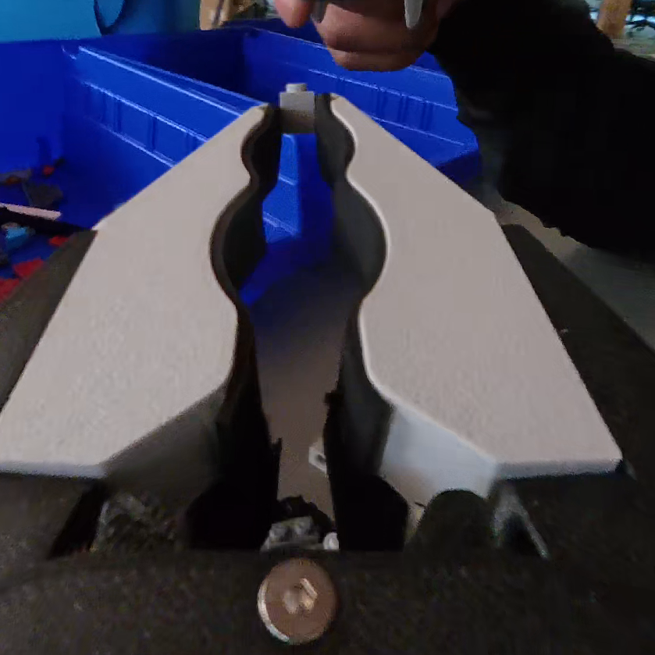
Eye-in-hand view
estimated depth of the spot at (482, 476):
0.070 metres
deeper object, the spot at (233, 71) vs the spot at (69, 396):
the spot at (233, 71)
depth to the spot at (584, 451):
0.072 metres
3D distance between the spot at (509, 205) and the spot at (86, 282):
0.502 metres
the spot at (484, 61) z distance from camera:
0.306 metres
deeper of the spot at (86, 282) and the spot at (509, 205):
the spot at (509, 205)
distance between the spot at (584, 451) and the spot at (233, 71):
0.625 metres
